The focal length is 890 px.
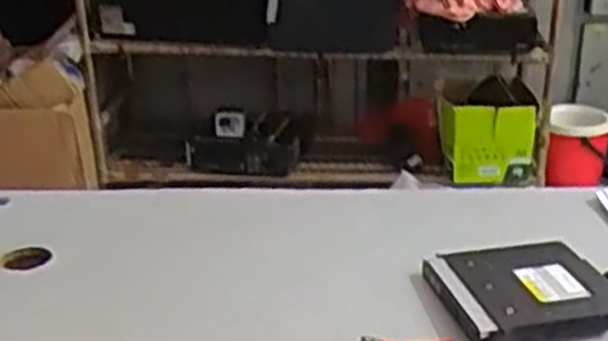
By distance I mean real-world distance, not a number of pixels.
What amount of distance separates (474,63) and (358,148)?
0.494m

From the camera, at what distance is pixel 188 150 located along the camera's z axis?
9.645 feet

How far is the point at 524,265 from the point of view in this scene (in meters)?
0.726

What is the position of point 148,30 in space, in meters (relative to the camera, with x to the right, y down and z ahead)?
(-0.471, -0.429, 2.902)

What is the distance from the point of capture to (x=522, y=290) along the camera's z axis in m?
0.675

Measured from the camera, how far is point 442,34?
2562mm

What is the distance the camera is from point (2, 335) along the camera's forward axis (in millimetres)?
756

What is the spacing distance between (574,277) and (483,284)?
7.5cm

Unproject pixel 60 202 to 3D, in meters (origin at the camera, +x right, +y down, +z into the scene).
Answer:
(-0.243, 0.035, 0.943)

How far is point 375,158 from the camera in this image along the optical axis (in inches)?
111.95

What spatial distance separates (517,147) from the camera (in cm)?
257.0

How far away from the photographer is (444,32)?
8.356 feet

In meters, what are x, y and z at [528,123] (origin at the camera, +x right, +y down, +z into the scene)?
(0.659, -0.139, 2.558)

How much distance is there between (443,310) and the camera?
0.680 metres

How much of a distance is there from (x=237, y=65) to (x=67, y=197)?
6.657 feet
